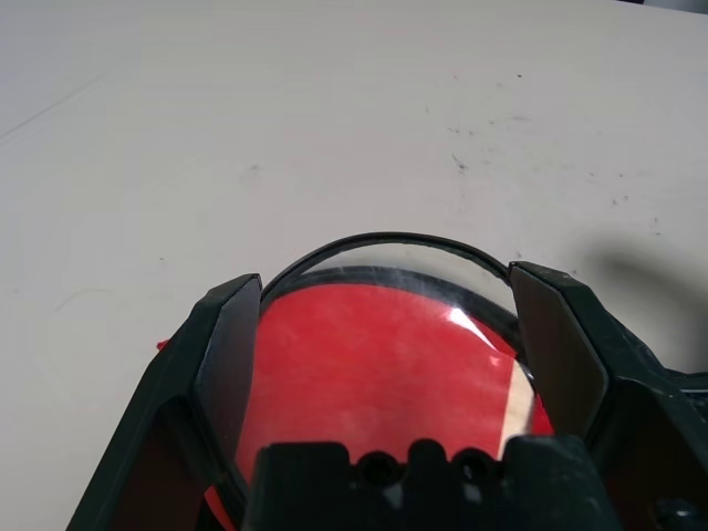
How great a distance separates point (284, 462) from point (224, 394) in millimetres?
33

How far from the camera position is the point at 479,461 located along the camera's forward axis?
63 mm

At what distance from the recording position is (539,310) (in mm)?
105

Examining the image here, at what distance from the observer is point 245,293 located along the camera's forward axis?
0.11 meters

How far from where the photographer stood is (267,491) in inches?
2.37

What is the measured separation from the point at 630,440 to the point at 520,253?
0.746 ft

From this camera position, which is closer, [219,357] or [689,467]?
[689,467]

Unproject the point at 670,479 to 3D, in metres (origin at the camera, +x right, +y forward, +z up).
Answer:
(0.049, 0.067, -0.032)

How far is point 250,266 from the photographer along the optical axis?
26.3 cm

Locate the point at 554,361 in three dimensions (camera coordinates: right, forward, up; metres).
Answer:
(0.044, 0.096, -0.020)

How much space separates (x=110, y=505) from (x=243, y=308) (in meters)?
0.06

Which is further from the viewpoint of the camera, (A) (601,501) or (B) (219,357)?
(B) (219,357)

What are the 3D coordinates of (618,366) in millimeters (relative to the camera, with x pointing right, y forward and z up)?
(46, 76, -17)

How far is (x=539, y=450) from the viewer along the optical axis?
0.207 ft

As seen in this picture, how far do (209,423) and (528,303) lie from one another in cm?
7.9

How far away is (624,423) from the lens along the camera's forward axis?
76 mm

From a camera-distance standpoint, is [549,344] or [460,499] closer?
[460,499]

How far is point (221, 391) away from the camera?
0.09 meters

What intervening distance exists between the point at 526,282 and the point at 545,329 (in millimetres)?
16

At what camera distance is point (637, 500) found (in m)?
0.07

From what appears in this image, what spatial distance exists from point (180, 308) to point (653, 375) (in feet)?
0.73
